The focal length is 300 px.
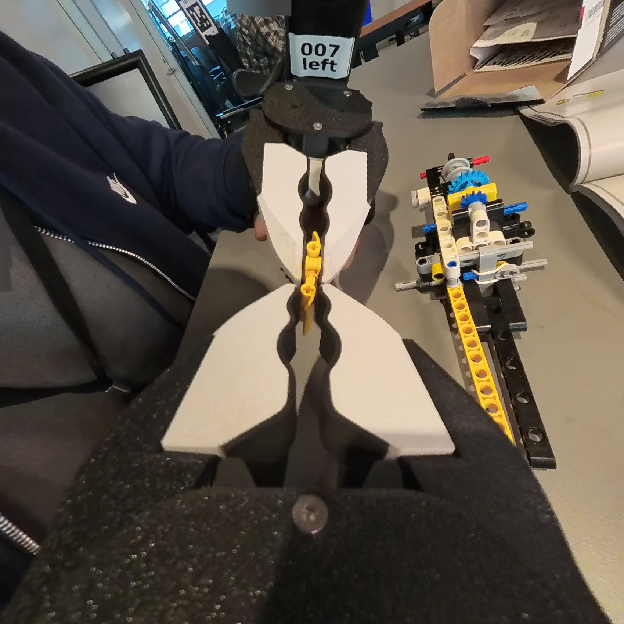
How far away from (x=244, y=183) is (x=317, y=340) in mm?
217

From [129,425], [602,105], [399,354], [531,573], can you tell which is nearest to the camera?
[531,573]

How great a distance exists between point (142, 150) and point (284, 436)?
41.7 centimetres

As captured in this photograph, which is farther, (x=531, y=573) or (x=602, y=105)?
(x=602, y=105)

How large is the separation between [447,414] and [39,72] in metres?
0.414

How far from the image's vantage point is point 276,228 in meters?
0.160

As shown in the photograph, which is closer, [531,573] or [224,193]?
[531,573]

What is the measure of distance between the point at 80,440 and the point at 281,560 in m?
0.213

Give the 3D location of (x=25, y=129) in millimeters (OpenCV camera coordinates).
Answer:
(-236, -150, 240)

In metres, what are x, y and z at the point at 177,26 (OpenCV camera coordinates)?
(-1.377, -2.941, 2.987)

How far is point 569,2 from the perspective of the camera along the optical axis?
0.308 meters

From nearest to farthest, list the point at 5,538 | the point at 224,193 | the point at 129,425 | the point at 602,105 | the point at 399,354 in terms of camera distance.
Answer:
the point at 129,425, the point at 399,354, the point at 5,538, the point at 602,105, the point at 224,193

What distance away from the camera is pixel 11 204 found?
0.203 metres

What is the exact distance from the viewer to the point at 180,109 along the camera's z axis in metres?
3.255

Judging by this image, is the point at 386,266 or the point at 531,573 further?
the point at 386,266

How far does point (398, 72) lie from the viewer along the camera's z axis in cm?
49.9

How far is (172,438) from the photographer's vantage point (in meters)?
0.065

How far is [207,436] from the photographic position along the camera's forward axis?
0.066m

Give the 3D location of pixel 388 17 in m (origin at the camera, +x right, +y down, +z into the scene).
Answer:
(0.353, -1.353, 1.337)

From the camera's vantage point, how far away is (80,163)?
0.907ft

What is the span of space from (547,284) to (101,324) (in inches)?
12.15

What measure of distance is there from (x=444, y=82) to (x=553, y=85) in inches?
5.19

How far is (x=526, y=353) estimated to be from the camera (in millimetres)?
157
